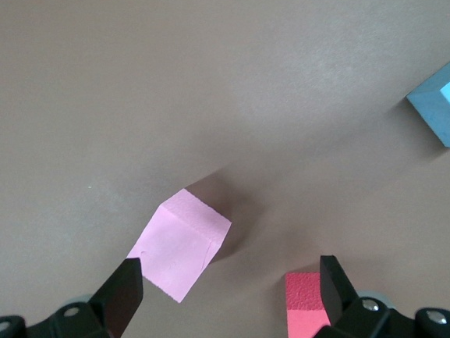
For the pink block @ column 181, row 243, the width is 0.060 m.
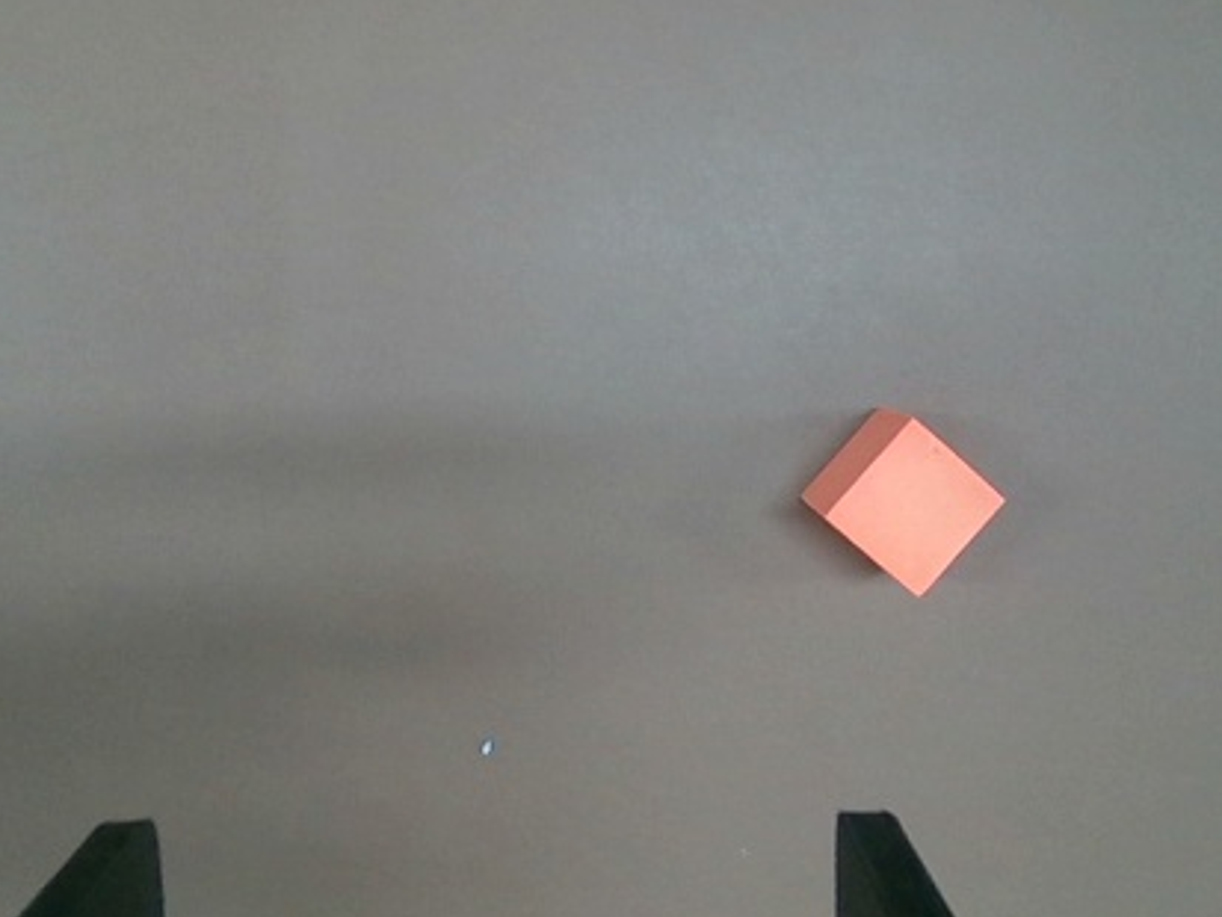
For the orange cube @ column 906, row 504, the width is 0.079 m.
